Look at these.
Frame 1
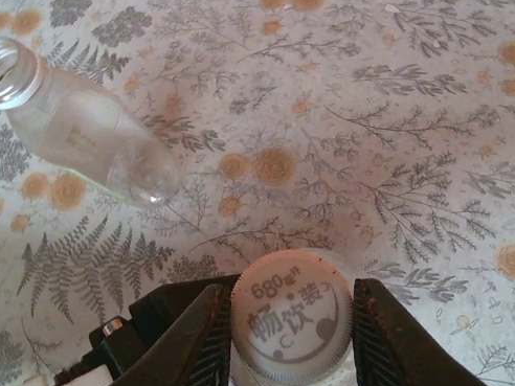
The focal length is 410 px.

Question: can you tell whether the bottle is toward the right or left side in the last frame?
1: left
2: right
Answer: 1: left

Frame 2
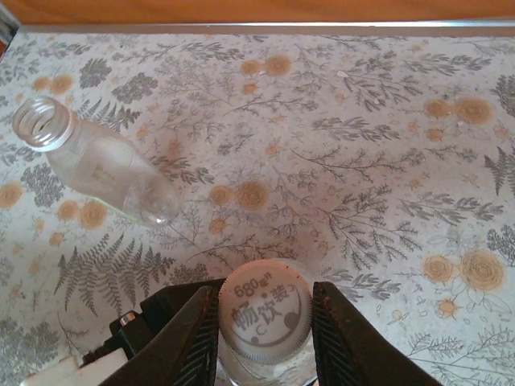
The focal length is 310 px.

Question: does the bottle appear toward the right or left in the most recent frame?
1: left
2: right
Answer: 1: left

